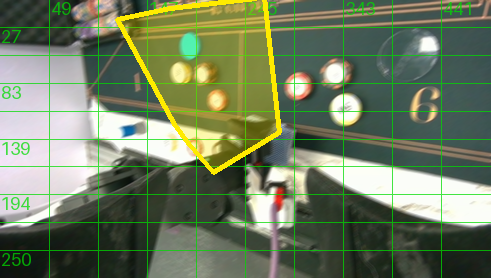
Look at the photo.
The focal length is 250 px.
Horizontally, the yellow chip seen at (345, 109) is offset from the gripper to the right.
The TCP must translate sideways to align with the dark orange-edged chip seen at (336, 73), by 12.9 centimetres right.
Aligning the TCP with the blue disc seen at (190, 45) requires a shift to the left.
